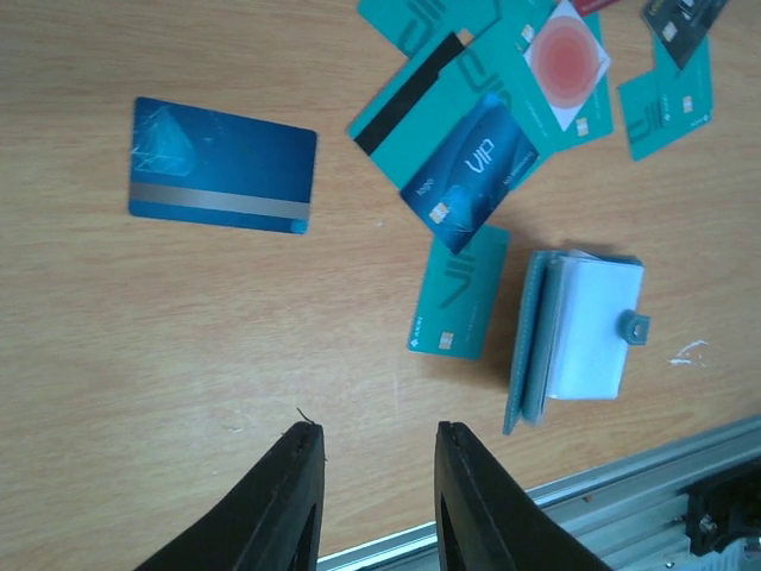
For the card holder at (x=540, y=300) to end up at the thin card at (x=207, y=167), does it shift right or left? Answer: Left
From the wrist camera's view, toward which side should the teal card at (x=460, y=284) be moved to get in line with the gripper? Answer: Left
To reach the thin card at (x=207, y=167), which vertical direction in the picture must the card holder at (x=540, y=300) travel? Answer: Up
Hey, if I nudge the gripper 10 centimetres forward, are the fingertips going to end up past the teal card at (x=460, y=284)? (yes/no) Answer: No
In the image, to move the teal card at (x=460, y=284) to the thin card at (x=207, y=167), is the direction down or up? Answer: Up
